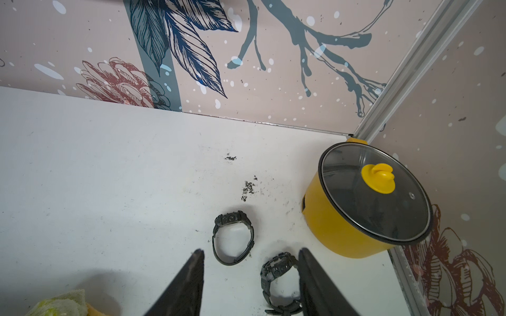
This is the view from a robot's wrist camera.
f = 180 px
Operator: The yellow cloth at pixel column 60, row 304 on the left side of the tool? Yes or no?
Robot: yes
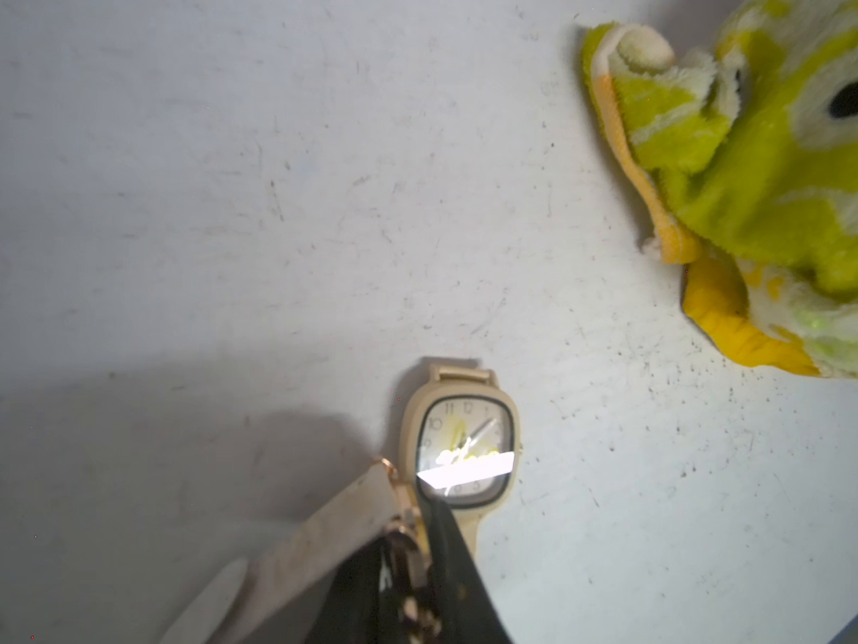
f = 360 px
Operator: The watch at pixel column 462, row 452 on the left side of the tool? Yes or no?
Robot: no
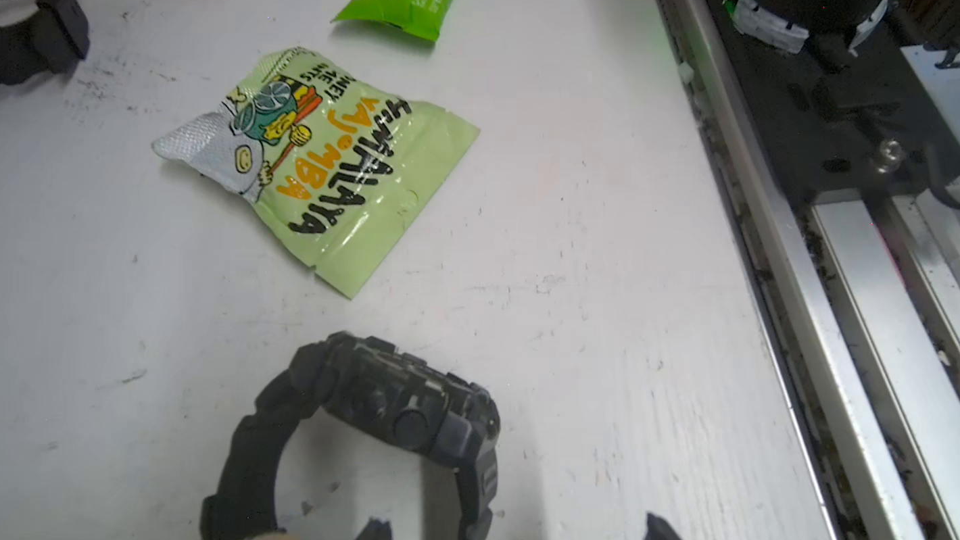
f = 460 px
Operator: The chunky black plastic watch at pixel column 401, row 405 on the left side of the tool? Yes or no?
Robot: yes
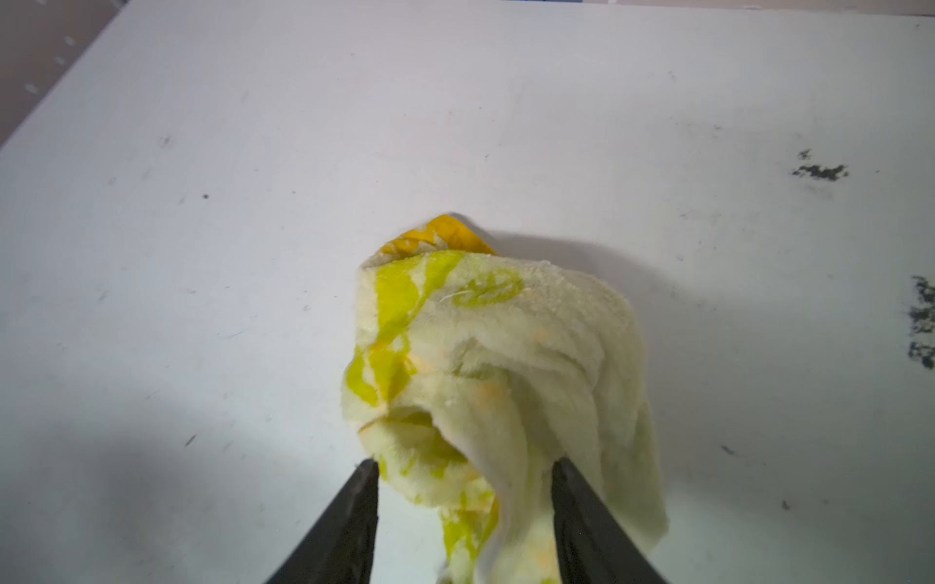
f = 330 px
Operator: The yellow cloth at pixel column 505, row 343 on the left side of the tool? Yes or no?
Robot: no
